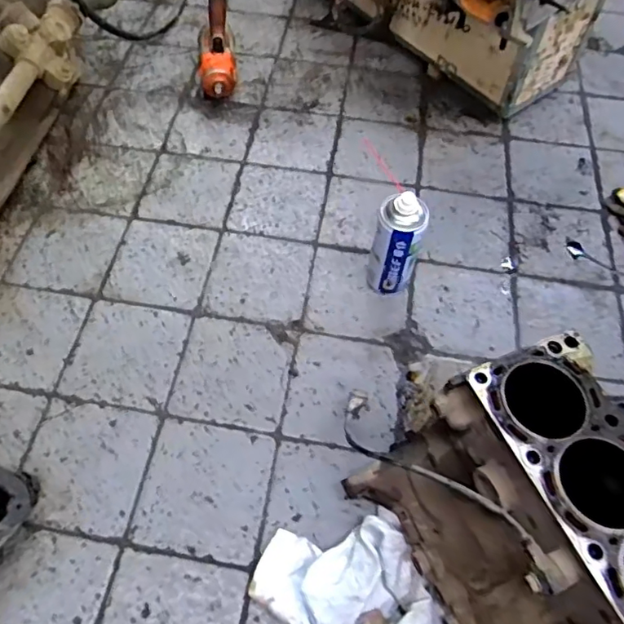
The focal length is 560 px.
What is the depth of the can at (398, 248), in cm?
78.8
